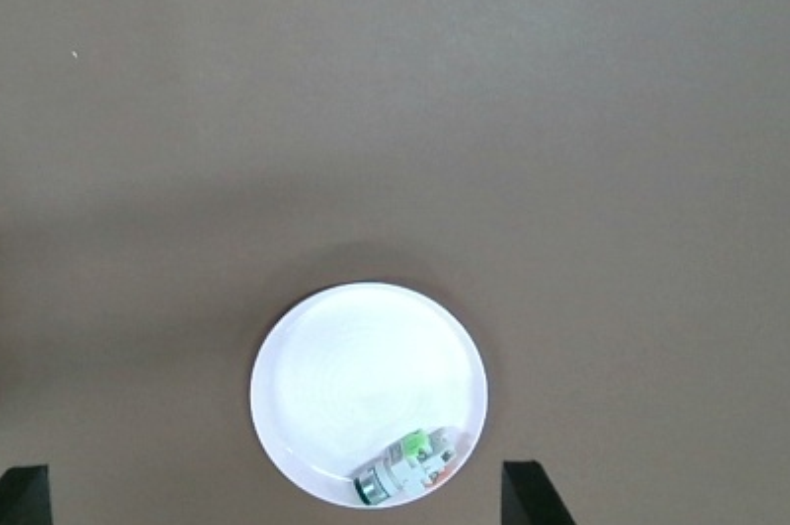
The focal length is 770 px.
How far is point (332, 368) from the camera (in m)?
0.603
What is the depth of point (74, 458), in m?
0.627
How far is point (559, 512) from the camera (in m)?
0.128
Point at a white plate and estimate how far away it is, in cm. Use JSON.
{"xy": [368, 364], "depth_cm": 60.3}
